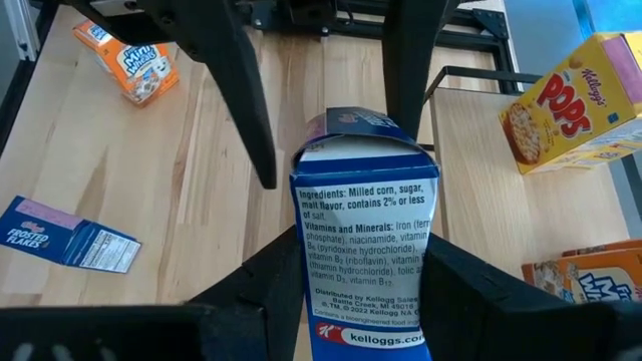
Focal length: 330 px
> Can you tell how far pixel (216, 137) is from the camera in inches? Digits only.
18.3
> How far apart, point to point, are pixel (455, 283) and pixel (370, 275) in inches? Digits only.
1.0
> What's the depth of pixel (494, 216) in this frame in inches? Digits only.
12.5
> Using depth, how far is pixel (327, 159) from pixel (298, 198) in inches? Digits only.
0.5
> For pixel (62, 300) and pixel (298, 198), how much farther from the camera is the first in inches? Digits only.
11.3
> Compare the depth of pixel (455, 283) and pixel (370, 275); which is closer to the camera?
pixel (455, 283)
